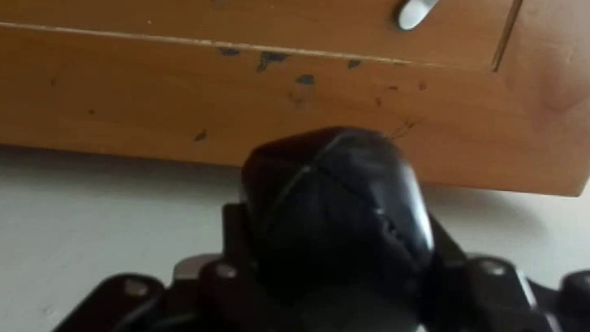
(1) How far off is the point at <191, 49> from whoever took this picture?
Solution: 0.336 m
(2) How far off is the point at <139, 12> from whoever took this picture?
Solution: 0.324 m
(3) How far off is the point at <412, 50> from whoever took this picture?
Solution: 0.344 m
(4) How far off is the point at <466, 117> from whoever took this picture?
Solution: 0.370 m
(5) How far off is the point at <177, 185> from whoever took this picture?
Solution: 0.384 m
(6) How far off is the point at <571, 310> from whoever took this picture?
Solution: 0.126 m
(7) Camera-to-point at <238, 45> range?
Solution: 0.338 m
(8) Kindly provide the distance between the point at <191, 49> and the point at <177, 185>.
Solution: 0.094 m
